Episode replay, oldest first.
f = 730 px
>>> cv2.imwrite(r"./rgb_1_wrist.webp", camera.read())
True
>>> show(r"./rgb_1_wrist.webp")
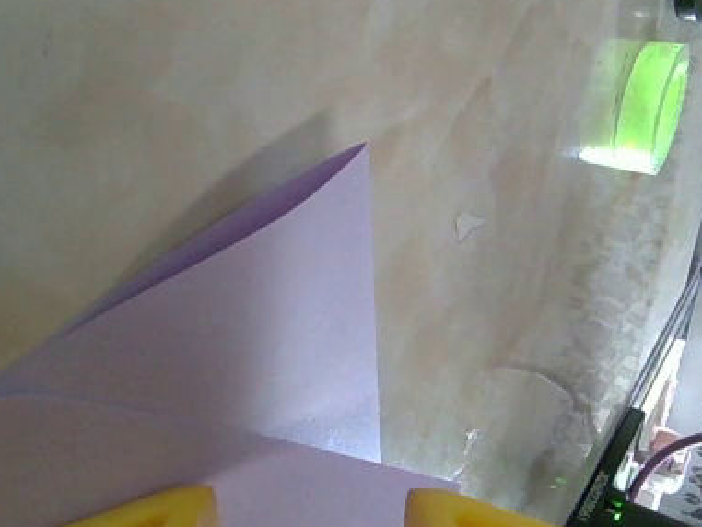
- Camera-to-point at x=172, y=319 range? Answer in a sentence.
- The point at x=172, y=319 appears at a camera distance of 8.6 centimeters.
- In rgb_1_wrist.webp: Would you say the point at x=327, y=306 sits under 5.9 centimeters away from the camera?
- No
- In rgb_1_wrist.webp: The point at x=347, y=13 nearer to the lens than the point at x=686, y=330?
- Yes
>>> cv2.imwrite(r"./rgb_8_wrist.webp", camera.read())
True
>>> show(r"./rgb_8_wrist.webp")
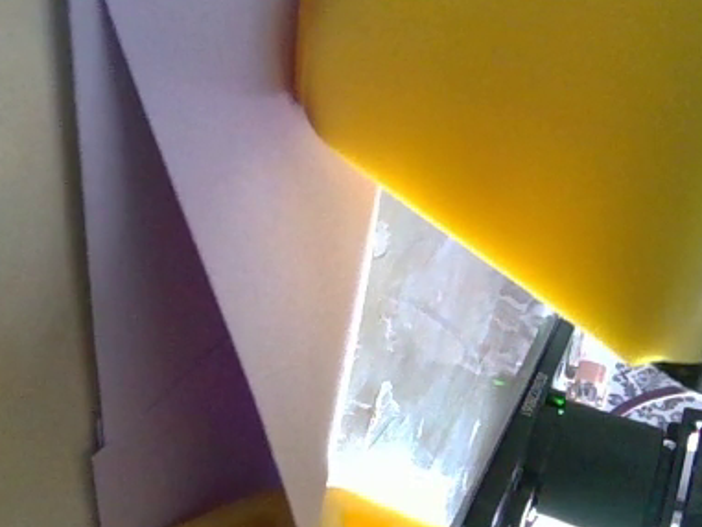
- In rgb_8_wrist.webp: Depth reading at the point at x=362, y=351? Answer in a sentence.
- The point at x=362, y=351 lies at roughly 13.0 centimeters from the camera.
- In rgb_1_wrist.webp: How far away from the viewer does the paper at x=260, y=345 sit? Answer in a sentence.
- From where the picture was taken, the paper at x=260, y=345 is about 10.3 centimeters away.
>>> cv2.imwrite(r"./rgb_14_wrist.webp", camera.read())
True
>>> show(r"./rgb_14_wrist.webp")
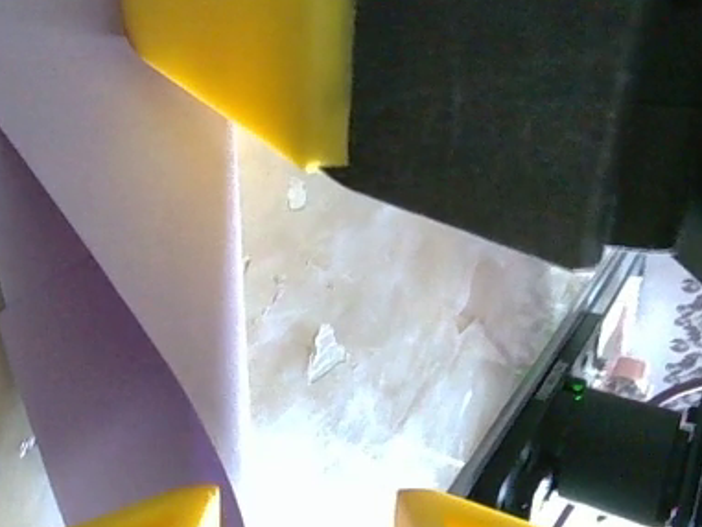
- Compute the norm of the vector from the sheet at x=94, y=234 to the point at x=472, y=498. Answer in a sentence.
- Measured in 3D, the distance from the sheet at x=94, y=234 to the point at x=472, y=498 is 25.2 centimeters.
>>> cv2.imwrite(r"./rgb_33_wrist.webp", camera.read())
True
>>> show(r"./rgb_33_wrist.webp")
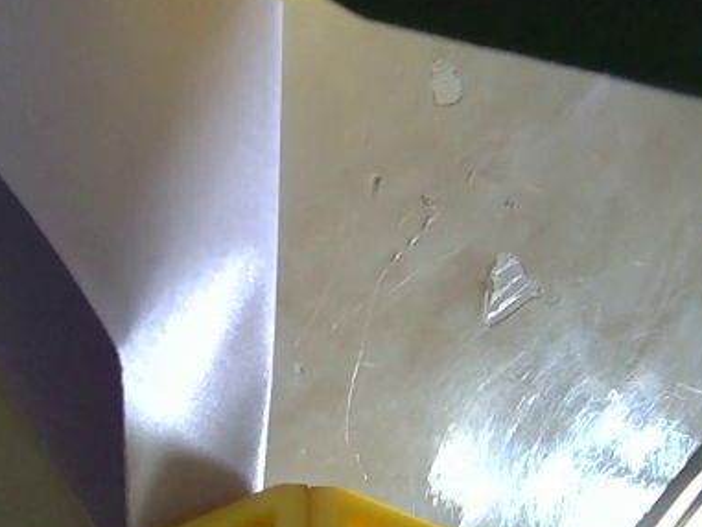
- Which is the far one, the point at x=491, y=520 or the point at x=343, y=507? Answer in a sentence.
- Seen from the camera, of the point at x=491, y=520 and the point at x=343, y=507 the further one is the point at x=491, y=520.
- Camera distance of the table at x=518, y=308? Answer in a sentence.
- Measured from the camera, the table at x=518, y=308 is 14.1 centimeters away.
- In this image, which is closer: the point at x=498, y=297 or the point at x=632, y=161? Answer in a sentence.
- When the point at x=498, y=297 and the point at x=632, y=161 are compared by distance to the camera, the closer is the point at x=498, y=297.
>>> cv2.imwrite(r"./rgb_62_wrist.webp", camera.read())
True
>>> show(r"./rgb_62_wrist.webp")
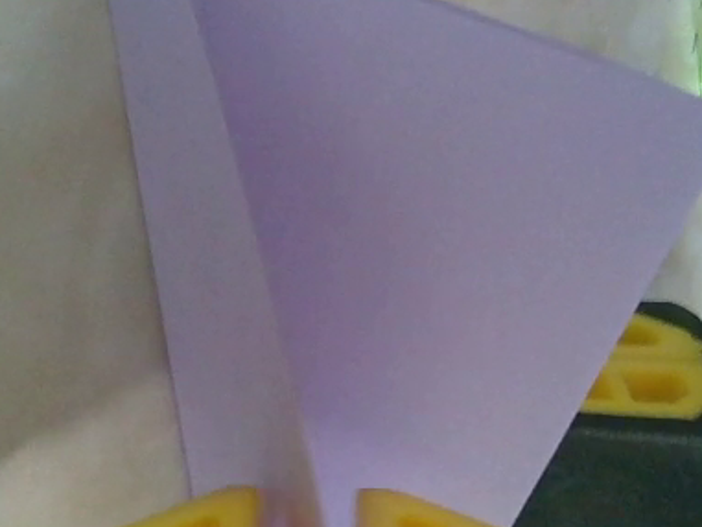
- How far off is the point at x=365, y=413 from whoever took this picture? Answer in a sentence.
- Along the camera's viewing axis, the point at x=365, y=413 is 10.2 centimeters out.
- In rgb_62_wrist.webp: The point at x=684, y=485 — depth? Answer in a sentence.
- The photo places the point at x=684, y=485 at a depth of 11.3 centimeters.
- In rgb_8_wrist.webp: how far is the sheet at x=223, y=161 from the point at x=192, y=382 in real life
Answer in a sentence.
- The segment joining the point at x=192, y=382 and the sheet at x=223, y=161 has a length of 2.5 centimeters.
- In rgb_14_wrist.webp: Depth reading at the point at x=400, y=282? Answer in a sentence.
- Seen from the camera, the point at x=400, y=282 lies at a depth of 20.4 centimeters.
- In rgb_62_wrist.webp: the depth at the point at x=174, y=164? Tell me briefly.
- The depth of the point at x=174, y=164 is 9.1 centimeters.
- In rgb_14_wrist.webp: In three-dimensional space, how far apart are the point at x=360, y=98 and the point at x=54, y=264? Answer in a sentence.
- The point at x=360, y=98 and the point at x=54, y=264 are 4.9 centimeters apart.
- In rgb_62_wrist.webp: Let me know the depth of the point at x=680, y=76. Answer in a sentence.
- From where the picture was taken, the point at x=680, y=76 is about 23.1 centimeters away.
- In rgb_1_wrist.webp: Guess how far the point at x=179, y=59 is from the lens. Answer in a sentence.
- From where the picture was taken, the point at x=179, y=59 is about 7.7 centimeters away.
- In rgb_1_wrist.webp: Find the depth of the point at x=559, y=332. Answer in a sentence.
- The distance between the lens and the point at x=559, y=332 is 26.0 centimeters.
